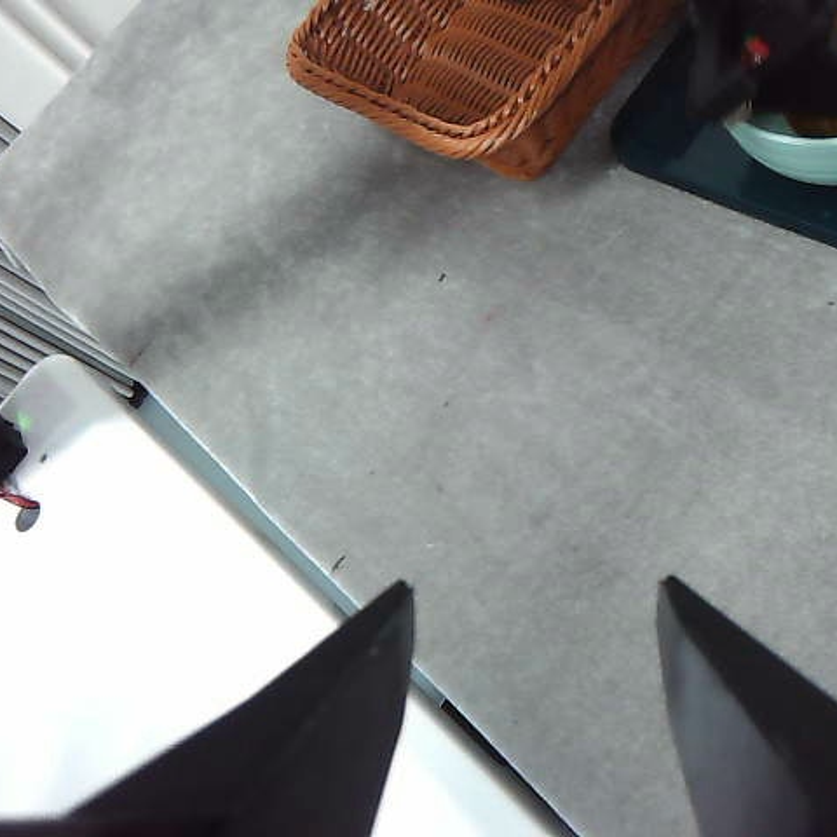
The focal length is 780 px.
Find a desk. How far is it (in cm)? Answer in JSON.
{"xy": [623, 438], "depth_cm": 34.1}
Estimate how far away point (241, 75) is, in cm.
57.9
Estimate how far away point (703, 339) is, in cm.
34.6
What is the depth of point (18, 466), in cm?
49.1
